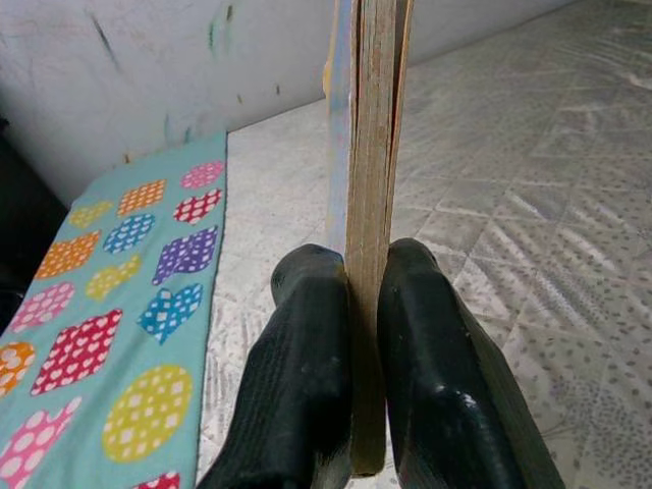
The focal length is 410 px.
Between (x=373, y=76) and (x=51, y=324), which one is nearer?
(x=373, y=76)

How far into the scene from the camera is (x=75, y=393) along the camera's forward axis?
65.8 centimetres

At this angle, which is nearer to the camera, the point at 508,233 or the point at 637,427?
the point at 637,427

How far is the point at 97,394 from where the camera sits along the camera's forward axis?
0.641 metres

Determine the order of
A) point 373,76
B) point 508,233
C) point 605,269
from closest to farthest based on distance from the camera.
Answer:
point 373,76 < point 605,269 < point 508,233

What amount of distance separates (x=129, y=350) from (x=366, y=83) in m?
0.737

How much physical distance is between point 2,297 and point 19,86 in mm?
616

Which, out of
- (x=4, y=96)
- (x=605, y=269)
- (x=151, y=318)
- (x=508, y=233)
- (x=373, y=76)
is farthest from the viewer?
(x=4, y=96)

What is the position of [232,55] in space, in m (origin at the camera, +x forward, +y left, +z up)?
(1.251, 0.288, 0.569)

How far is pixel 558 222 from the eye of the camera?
0.628m

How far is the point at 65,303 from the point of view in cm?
86.3

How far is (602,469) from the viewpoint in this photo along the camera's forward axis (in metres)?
0.383

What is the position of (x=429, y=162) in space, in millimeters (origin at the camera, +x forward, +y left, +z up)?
(864, -214, 167)

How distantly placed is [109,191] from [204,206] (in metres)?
0.428

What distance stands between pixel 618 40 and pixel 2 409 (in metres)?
1.525

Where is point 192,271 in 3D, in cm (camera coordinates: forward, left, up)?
(81.8, 26.9, -5.9)

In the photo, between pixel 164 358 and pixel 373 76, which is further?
pixel 164 358

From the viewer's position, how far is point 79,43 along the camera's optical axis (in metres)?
1.168

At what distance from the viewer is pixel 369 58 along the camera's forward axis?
7.6 cm

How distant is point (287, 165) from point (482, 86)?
0.545 m

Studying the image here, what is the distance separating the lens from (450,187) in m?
0.775

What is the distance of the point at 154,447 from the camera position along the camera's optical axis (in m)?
0.541

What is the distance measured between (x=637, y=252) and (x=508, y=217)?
0.176 m
